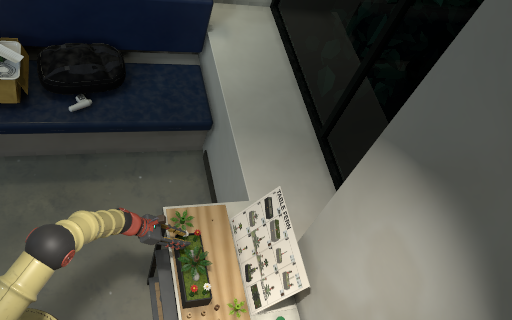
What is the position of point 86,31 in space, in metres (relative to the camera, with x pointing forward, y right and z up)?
(2.835, -0.998, 0.756)

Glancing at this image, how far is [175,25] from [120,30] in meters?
0.33

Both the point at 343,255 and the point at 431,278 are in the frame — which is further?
the point at 343,255

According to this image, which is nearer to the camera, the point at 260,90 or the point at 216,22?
the point at 260,90

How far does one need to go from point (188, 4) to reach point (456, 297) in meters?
2.29

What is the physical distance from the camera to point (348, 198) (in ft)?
5.05

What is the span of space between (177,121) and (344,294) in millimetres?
1672

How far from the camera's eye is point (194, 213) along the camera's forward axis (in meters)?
2.04

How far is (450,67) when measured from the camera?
1097 millimetres

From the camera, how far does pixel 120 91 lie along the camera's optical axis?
2.92 metres

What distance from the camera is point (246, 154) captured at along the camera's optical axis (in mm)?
2599

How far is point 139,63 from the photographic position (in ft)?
10.16

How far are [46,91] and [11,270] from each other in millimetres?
1932

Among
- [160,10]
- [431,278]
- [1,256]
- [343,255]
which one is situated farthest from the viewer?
[160,10]

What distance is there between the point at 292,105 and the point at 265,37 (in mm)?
589

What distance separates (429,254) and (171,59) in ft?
7.99

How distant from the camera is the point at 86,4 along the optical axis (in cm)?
268.2

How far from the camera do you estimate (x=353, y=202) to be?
1511 millimetres

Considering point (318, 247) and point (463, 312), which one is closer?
point (463, 312)

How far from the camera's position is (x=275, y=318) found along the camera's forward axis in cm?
188.8

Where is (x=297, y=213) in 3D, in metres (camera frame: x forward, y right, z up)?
(2.470, 0.213, -0.274)

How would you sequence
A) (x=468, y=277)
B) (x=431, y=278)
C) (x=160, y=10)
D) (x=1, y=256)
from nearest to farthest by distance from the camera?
(x=468, y=277), (x=431, y=278), (x=1, y=256), (x=160, y=10)

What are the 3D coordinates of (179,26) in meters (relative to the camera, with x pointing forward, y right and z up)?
(2.960, -0.470, 0.821)
